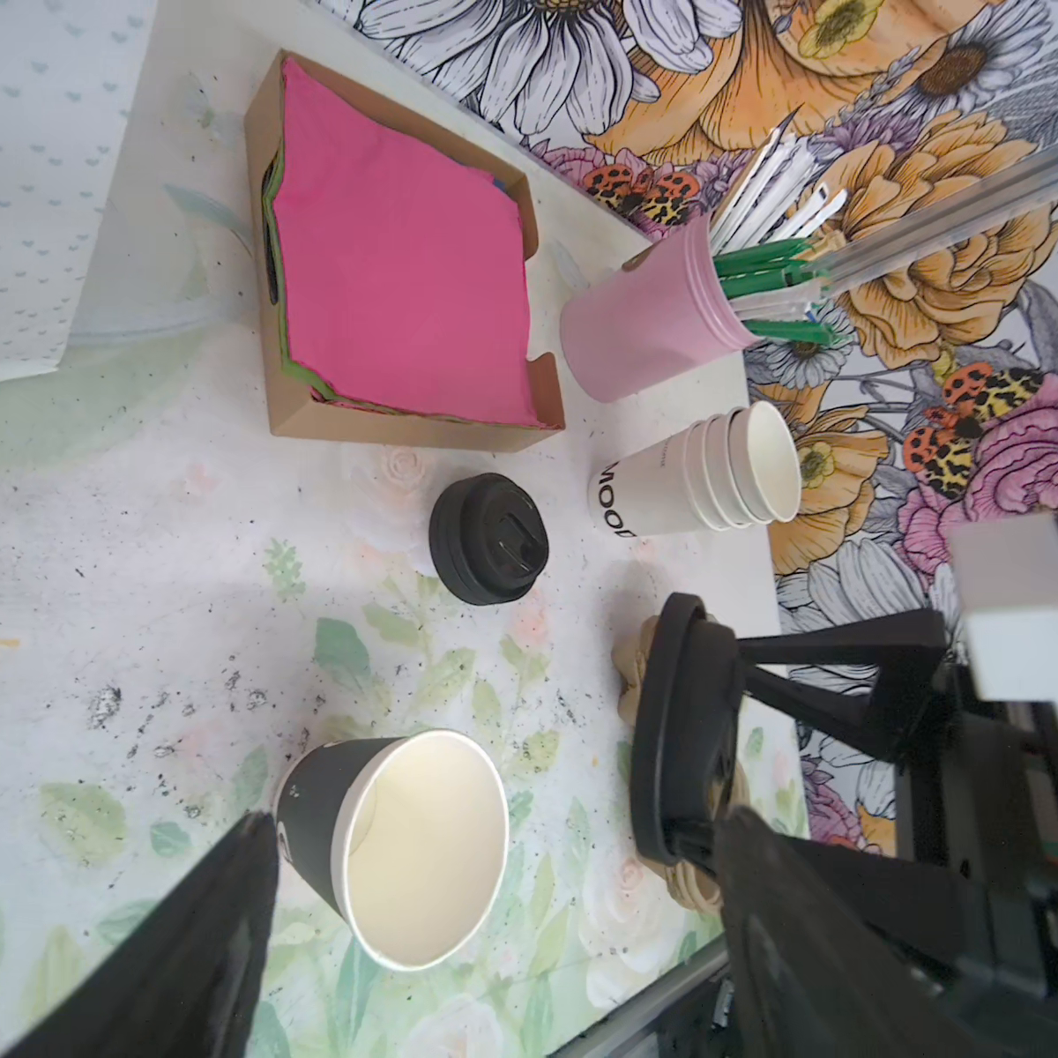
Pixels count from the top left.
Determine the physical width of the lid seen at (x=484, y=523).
87 millimetres.
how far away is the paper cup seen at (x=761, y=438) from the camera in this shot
440 millimetres.
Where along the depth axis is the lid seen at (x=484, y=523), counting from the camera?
403 millimetres.
